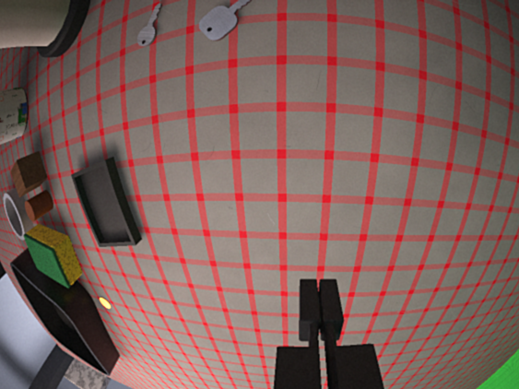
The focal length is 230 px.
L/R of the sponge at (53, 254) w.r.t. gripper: left
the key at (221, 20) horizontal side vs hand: left
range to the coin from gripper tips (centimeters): 36.9
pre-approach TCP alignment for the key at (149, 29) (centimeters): left by 12.7 and up by 16.2
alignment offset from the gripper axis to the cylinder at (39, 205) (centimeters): left by 34.2 and up by 2.1
